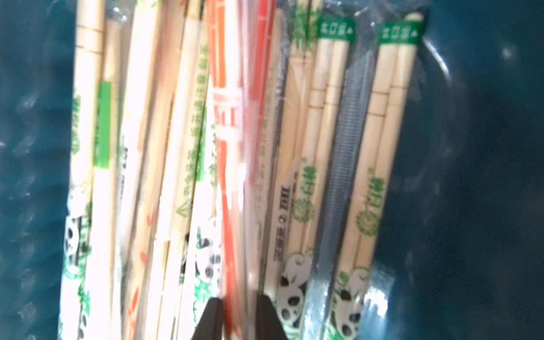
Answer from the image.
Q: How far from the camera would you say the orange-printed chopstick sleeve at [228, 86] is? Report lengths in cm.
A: around 7.8 cm
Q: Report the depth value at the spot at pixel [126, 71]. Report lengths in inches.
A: around 3.5 in
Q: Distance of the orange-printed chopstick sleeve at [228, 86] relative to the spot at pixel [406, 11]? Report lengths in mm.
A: around 53 mm
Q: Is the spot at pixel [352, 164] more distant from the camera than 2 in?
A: yes
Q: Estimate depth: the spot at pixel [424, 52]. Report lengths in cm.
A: around 9.1 cm
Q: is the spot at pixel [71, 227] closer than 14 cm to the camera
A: yes
